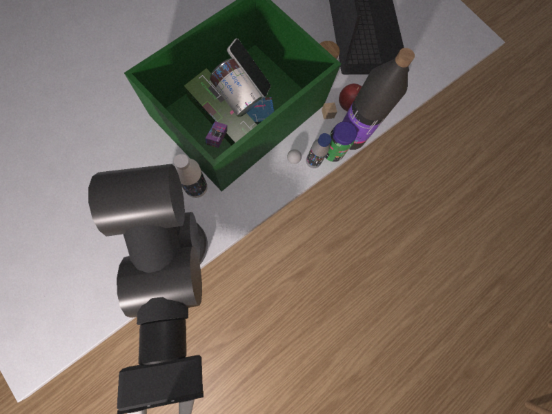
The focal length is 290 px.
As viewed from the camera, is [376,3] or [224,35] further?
[376,3]

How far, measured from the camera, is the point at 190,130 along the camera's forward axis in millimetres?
796

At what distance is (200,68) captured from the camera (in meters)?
0.788

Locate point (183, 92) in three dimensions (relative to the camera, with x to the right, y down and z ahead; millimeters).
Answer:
(-261, -323, 813)

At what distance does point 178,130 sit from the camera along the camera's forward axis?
2.033 ft

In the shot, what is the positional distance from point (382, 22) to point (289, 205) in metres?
0.810

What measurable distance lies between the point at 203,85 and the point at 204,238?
0.375 metres

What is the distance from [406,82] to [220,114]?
0.423 meters

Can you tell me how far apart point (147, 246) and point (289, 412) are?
109.4 cm

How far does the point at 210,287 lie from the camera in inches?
50.50

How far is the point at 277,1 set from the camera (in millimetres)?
941

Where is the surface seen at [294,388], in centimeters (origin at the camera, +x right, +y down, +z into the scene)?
(7.7, 76.4, 120.9)

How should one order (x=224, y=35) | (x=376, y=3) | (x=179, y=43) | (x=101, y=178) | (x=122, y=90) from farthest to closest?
(x=376, y=3)
(x=122, y=90)
(x=224, y=35)
(x=179, y=43)
(x=101, y=178)

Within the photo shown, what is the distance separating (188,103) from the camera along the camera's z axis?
816mm

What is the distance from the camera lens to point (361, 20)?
0.936 m

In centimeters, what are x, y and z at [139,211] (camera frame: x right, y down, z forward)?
(-21.0, 0.7, 44.4)

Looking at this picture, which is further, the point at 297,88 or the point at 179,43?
the point at 297,88

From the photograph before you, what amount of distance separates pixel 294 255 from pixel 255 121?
2.431 feet

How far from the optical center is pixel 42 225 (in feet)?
2.302

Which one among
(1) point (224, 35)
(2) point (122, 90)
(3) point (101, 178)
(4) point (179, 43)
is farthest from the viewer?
(2) point (122, 90)

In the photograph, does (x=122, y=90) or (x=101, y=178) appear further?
(x=122, y=90)

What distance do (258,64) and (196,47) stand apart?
0.695 ft

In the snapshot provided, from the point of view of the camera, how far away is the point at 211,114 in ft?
2.324
